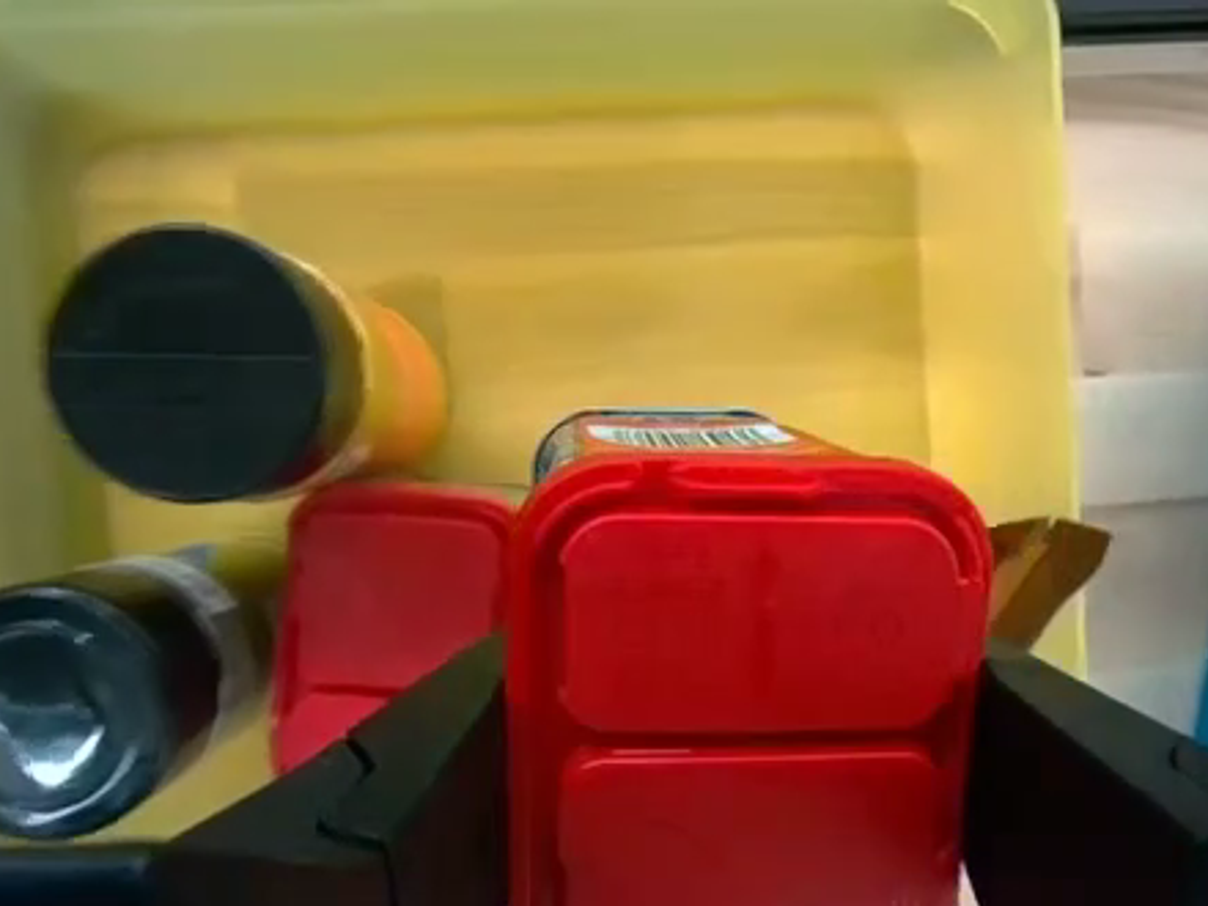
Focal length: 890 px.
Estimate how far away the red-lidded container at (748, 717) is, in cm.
8.3
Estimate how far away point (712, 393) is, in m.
0.26
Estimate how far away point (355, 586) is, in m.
0.17
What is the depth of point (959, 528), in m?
0.08
